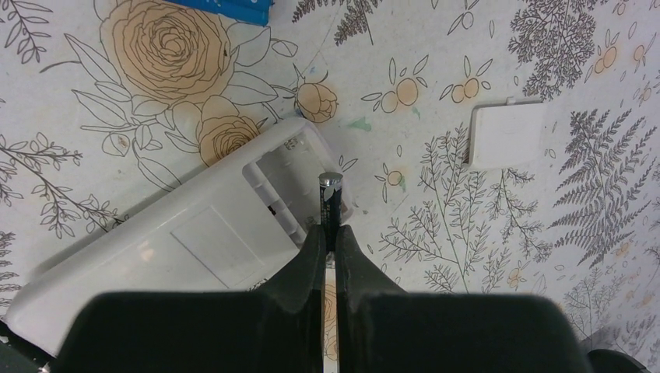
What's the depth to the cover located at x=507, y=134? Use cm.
18.0 cm.
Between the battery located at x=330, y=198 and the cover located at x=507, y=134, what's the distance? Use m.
0.110 m.
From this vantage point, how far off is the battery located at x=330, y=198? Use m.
0.134 m.
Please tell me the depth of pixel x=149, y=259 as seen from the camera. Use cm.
12.7 cm.
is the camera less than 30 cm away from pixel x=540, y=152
Yes.
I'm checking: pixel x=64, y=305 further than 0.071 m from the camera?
Yes.
